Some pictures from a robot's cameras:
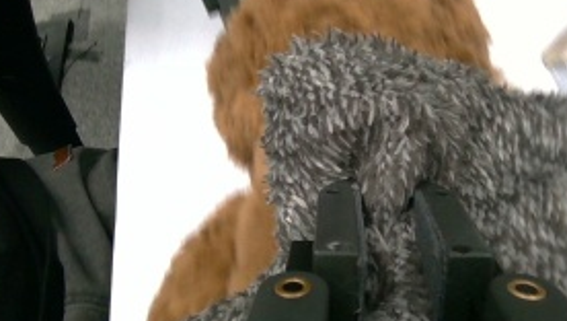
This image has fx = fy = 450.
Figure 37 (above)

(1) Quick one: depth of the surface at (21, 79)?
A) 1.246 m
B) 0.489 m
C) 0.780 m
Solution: B) 0.489 m
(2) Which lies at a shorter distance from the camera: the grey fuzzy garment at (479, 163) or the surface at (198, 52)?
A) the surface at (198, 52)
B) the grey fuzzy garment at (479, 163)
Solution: B) the grey fuzzy garment at (479, 163)
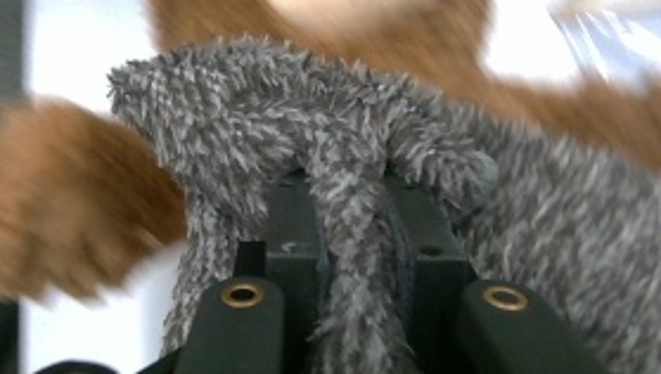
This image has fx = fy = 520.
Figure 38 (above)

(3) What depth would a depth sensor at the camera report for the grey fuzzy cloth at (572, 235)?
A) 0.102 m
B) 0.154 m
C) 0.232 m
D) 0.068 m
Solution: A) 0.102 m
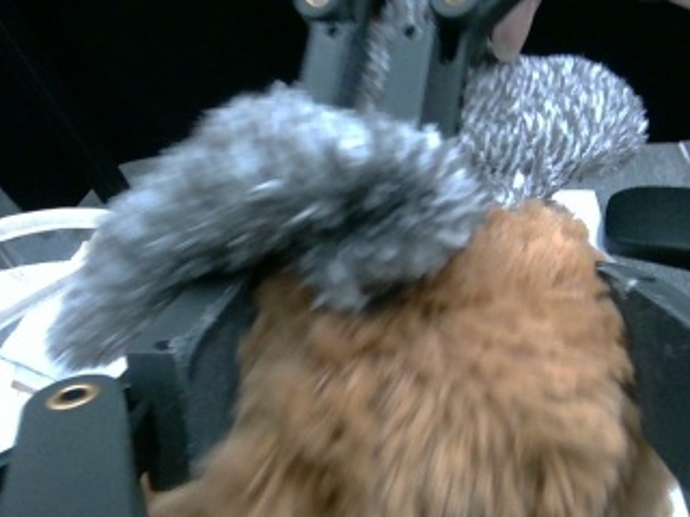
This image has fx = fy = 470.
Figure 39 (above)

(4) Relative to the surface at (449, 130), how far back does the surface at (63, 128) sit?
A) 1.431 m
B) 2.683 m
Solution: A) 1.431 m
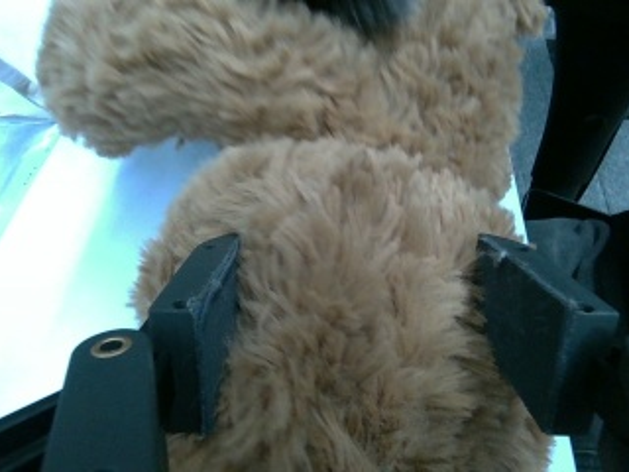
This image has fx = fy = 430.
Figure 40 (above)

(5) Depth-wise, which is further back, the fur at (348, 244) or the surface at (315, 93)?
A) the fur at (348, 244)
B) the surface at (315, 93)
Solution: B) the surface at (315, 93)
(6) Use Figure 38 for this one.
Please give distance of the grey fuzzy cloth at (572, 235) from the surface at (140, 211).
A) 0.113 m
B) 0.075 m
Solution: A) 0.113 m
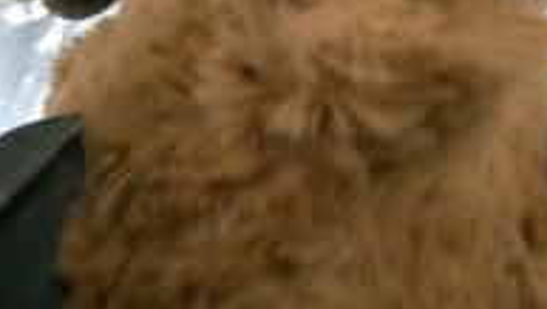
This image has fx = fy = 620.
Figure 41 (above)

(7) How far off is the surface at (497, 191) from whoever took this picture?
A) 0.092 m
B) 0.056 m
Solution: A) 0.092 m
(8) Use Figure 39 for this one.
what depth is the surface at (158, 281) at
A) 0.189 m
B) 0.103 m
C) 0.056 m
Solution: B) 0.103 m
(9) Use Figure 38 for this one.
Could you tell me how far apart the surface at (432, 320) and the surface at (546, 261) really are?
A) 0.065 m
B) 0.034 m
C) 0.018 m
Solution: B) 0.034 m
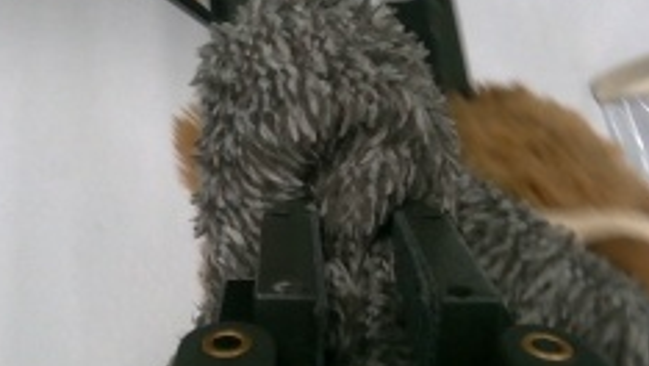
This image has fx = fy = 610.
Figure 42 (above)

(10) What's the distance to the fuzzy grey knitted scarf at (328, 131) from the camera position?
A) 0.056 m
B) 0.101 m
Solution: B) 0.101 m
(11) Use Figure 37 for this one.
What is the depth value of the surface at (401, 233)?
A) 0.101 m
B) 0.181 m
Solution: A) 0.101 m
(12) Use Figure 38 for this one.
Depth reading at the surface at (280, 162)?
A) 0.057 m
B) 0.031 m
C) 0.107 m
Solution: C) 0.107 m
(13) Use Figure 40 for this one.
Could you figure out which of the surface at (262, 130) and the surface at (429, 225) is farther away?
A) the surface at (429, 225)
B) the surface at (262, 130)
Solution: B) the surface at (262, 130)
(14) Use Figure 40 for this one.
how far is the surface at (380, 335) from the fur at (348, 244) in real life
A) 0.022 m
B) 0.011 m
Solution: A) 0.022 m
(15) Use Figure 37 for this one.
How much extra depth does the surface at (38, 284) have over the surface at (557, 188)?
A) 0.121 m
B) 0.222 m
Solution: B) 0.222 m
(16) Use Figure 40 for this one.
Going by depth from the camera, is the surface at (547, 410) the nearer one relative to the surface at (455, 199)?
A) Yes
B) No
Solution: A) Yes
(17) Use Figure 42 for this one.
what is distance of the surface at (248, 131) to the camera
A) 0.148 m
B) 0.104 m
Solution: B) 0.104 m
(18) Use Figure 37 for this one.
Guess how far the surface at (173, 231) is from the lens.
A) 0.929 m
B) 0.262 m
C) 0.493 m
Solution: B) 0.262 m
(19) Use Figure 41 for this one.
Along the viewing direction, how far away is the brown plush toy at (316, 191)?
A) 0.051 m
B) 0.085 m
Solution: B) 0.085 m
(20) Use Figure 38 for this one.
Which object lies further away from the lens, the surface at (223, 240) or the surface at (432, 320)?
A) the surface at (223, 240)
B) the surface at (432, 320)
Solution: A) the surface at (223, 240)
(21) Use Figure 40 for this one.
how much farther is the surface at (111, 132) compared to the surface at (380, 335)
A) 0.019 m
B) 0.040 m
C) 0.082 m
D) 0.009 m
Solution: C) 0.082 m
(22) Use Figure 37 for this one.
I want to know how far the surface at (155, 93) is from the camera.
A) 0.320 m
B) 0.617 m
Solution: A) 0.320 m
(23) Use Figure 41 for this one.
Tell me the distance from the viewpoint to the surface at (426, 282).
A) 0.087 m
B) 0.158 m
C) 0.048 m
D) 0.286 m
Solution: A) 0.087 m
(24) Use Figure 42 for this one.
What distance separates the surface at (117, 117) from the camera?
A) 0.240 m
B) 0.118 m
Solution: A) 0.240 m
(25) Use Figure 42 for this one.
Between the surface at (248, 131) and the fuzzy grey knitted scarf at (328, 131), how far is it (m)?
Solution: 0.014 m
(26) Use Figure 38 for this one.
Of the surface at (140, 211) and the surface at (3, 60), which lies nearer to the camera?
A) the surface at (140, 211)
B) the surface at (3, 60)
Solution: A) the surface at (140, 211)
